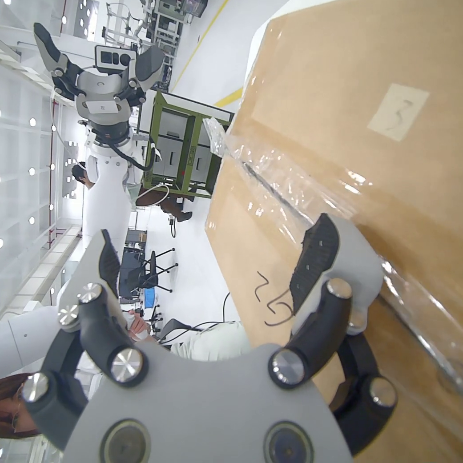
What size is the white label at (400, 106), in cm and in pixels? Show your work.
Real size ≈ 1.9 cm
Edges: (384, 135), (411, 87)
Size in pixels = √((411 - 384)² + (135 - 87)²) = 55 px
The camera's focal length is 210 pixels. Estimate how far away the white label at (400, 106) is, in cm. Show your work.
Depth = focal length · real size / size in pixels = 210 · 1.9 / 55 = 7.3 cm
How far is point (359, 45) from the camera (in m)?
0.093
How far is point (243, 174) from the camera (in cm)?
19.8
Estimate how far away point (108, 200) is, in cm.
38.0
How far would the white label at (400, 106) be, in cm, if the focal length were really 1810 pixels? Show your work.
Depth = focal length · real size / size in pixels = 1810 · 1.9 / 55 = 62.5 cm
